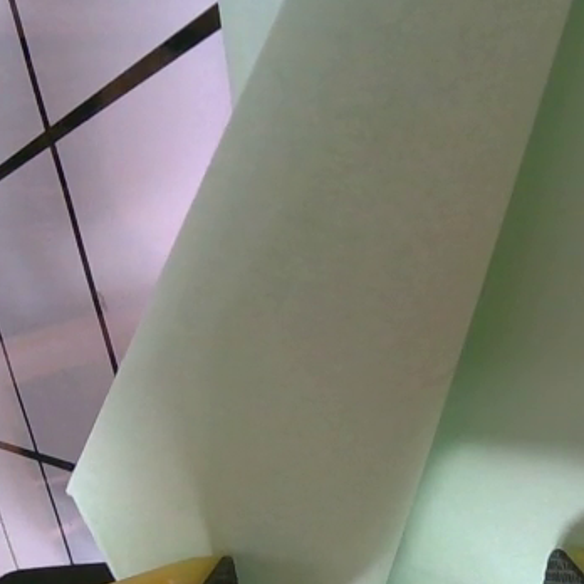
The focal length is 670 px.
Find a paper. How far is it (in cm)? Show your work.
Position in the image: (265, 427)
Opposite edges: (171, 252), (460, 346)
Span in pixels = √((460 − 171)² + (346 − 252)²) = 304 px
Physical span ≈ 3.9 cm
Distance = focal length × physical span / span in pixels = 670 × 3.9 / 304 = 8.6 cm
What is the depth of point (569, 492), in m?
0.088
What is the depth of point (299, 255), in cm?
8.1
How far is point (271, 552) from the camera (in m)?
0.096
